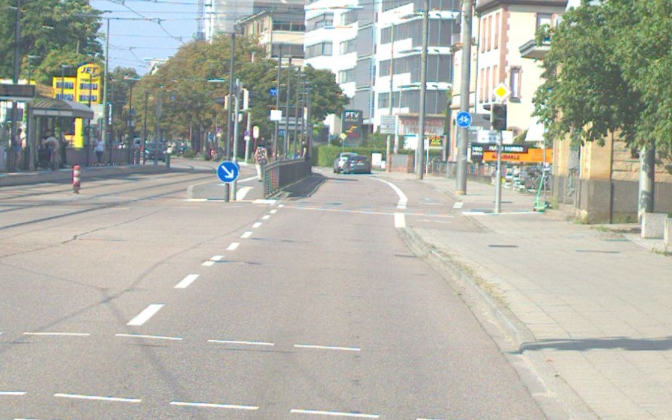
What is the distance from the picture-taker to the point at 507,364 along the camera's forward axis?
19175 millimetres

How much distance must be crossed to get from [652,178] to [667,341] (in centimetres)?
4112

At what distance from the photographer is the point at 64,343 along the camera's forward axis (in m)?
18.9

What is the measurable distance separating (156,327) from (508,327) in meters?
4.09

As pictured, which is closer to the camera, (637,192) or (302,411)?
(302,411)

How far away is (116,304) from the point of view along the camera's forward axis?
23989mm

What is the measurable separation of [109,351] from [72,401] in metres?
3.45

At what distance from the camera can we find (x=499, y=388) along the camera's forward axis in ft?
56.8

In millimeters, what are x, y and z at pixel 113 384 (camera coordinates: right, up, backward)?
(-1355, -1055, -15935)

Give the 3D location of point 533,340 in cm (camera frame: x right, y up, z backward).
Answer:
(166, -108, -2188)

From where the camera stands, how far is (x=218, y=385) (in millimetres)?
16177

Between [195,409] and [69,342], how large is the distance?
4342 millimetres

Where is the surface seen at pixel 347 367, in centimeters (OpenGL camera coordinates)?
(8, -108, -1814)

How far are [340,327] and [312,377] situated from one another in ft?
17.3

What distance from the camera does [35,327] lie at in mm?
20526

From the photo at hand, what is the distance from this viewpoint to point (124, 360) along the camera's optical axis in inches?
693

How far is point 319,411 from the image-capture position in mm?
15107

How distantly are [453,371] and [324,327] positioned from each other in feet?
12.5

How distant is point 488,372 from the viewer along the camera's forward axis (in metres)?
18.4
